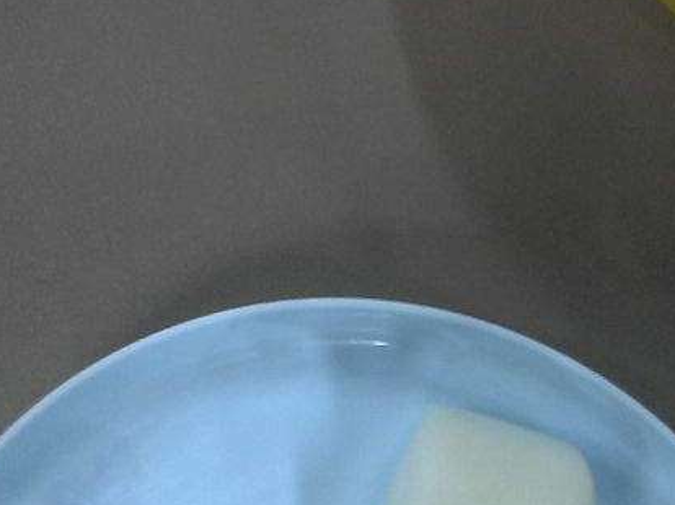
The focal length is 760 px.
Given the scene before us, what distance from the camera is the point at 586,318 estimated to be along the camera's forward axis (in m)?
0.16

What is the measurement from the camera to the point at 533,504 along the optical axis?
0.441 feet

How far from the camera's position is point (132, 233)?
173 millimetres

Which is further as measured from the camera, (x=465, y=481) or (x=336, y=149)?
(x=336, y=149)

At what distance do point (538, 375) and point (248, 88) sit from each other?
3.43 inches

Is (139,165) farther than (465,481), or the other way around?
(139,165)

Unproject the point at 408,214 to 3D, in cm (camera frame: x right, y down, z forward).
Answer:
(1.6, -0.8, 16.6)

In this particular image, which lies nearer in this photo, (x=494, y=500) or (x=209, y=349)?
(x=494, y=500)

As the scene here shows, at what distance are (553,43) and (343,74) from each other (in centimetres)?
4.7

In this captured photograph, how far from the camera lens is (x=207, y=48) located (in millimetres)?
168

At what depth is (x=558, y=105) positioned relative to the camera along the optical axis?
161 mm

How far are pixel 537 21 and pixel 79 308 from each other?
0.12m

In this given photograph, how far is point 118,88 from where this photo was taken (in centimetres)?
17.1

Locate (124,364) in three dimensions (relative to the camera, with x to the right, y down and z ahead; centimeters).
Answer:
(-4.2, 2.2, 15.4)

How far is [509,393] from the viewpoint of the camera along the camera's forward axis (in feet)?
0.51

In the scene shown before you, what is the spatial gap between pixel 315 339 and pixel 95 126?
69 millimetres

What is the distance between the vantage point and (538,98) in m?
0.16

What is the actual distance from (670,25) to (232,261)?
109 mm

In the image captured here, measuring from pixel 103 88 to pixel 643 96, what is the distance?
11.9 centimetres

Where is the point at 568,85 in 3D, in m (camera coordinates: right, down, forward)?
(0.050, -0.036, 0.161)

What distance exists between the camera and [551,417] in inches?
6.03
